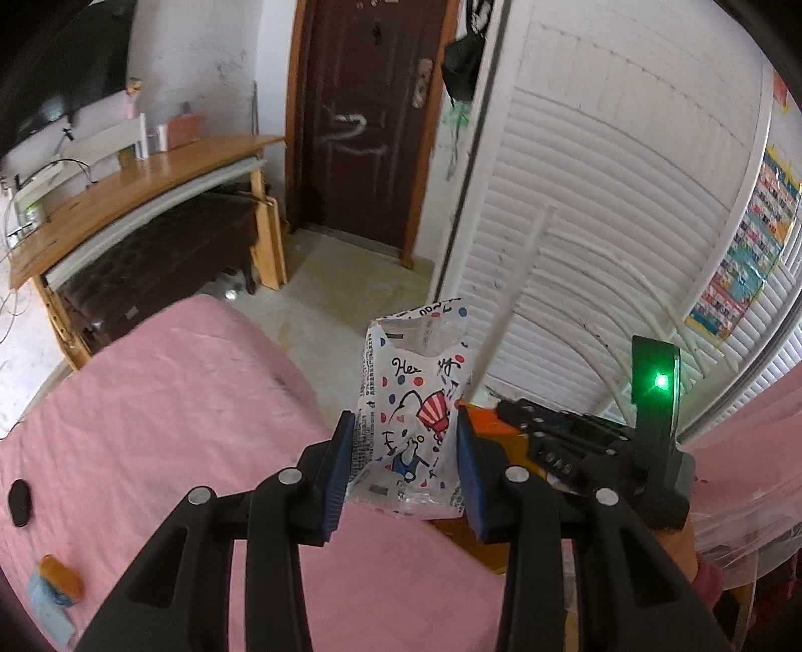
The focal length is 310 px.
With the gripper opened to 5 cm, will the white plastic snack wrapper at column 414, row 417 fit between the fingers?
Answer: Yep
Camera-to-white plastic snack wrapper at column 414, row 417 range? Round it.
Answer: About 12 cm
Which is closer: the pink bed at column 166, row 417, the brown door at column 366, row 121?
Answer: The pink bed
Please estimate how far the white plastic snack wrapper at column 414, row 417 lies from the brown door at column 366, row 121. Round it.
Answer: About 169 cm
